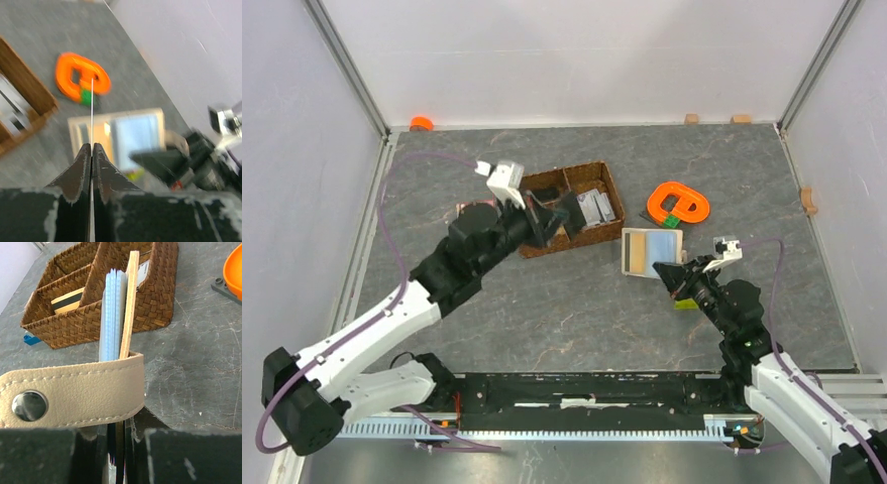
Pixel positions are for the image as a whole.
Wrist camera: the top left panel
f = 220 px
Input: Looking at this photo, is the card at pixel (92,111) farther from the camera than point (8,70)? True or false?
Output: true
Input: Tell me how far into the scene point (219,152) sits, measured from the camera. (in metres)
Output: 0.354
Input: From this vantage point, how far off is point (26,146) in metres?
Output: 0.392
